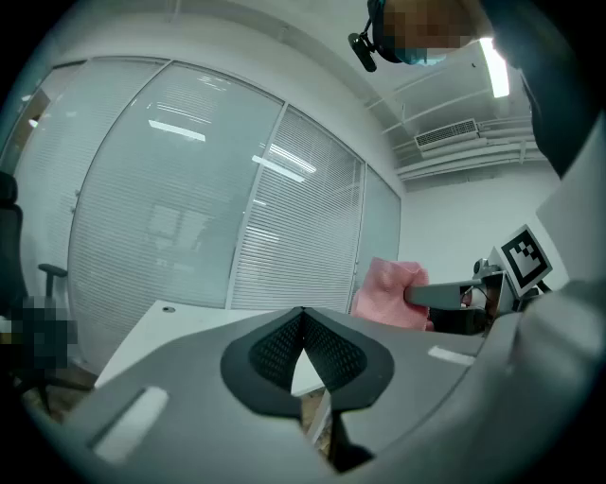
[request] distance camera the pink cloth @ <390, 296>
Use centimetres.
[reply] 17.4 centimetres
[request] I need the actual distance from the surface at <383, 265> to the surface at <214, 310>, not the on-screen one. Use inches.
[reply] 33.2 inches
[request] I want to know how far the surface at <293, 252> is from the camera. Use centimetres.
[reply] 100.6 centimetres
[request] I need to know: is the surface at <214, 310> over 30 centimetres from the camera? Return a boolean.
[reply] true
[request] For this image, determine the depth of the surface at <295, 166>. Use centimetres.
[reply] 103.5 centimetres
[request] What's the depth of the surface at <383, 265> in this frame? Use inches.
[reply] 7.3 inches
